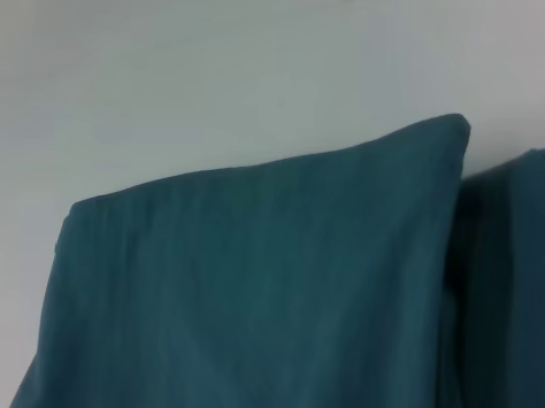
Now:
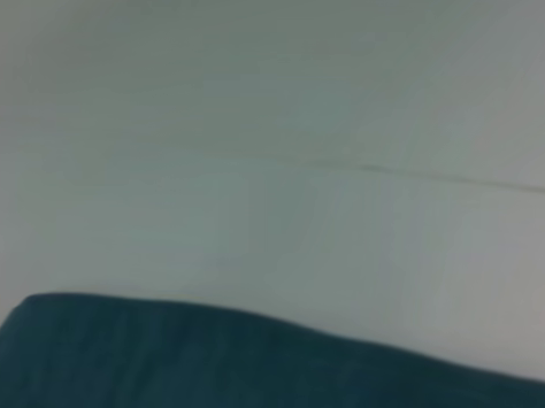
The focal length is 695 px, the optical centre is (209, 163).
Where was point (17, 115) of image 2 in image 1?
[69, 61]
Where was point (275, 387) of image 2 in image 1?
[371, 222]
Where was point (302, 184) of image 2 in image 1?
[347, 27]
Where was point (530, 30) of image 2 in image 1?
out of view
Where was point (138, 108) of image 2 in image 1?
[173, 13]
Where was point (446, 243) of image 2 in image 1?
[503, 31]
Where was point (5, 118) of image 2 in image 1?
[59, 69]
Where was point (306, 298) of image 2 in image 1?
[379, 132]
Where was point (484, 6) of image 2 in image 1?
out of view
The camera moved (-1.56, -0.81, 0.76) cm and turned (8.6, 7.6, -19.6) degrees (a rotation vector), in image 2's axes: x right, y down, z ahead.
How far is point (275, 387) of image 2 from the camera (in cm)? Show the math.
Same point in image 1: (371, 222)
Lens distortion: small
With the camera's turn undone = (371, 222) rotated by (-8.6, -7.6, 19.6) degrees = (234, 362)
Disparity in x = 234 - 275 = -41 px
Pixels from centre = 234 - 209 = 25 px
Depth = (focal length * move right - pixels from centre * move ahead) / disparity = (695 * (-1.56) - 25 * 0.76) / (-41) = (-1084.2 - 19) / (-41) = -1103.2 / (-41) = 26.9 cm
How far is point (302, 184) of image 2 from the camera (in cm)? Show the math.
Same point in image 1: (347, 27)
Lens distortion: small
With the camera's turn undone = (347, 27) rotated by (-8.6, -7.6, 19.6) degrees = (272, 170)
Disparity in x = 272 - 302 = -30 px
Pixels from centre = 272 - 209 = 63 px
Depth = (focal length * move right - pixels from centre * move ahead) / disparity = (695 * (-1.56) - 63 * 0.76) / (-30) = (-1084.2 - 47.88) / (-30) = -1132.08 / (-30) = 37.7 cm
